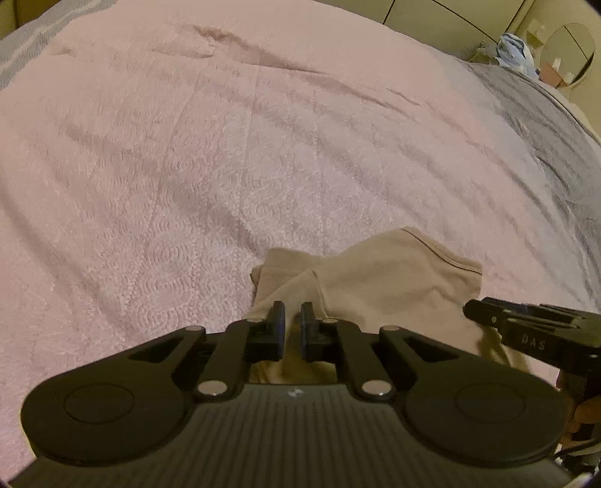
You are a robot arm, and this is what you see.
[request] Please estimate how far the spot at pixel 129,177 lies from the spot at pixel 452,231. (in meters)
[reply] roughly 0.316 metres
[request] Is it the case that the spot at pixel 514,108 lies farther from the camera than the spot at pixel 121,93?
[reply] yes
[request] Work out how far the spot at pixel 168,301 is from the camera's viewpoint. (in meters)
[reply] roughly 0.160 metres
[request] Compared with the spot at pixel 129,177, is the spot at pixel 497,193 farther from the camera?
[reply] yes
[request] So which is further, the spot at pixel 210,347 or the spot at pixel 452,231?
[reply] the spot at pixel 452,231
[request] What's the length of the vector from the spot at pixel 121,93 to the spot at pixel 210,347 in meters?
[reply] roughly 0.304 metres
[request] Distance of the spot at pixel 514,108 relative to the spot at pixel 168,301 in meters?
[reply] roughly 0.990 metres
